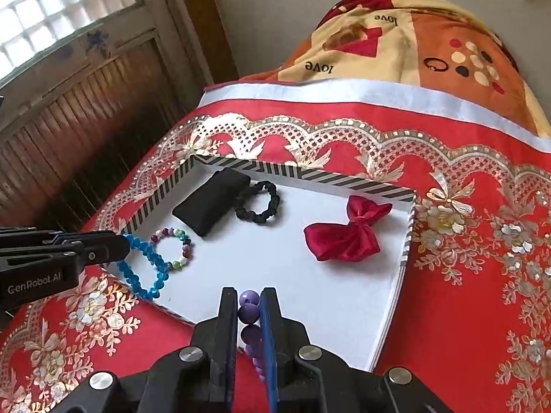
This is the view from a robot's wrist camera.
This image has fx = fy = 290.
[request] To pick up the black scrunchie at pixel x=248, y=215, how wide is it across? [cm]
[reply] Somewhere near 5.6 centimeters.
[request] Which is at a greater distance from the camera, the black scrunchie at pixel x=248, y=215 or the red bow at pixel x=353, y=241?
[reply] The more distant is the black scrunchie.
